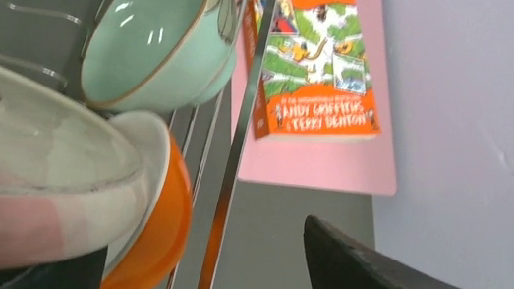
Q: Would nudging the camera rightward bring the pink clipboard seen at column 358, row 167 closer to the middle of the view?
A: yes
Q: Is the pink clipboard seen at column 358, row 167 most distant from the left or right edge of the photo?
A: left
